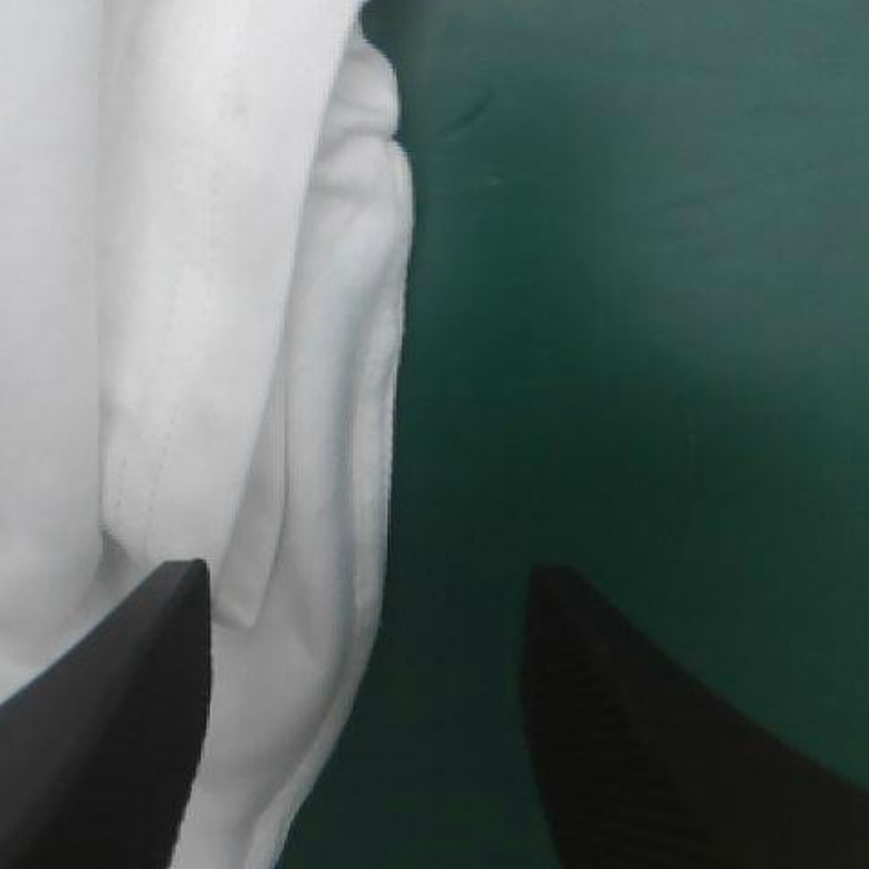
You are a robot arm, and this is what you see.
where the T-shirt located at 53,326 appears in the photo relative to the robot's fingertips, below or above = above
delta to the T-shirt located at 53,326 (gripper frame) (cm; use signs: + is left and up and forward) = [5, 4, 2]
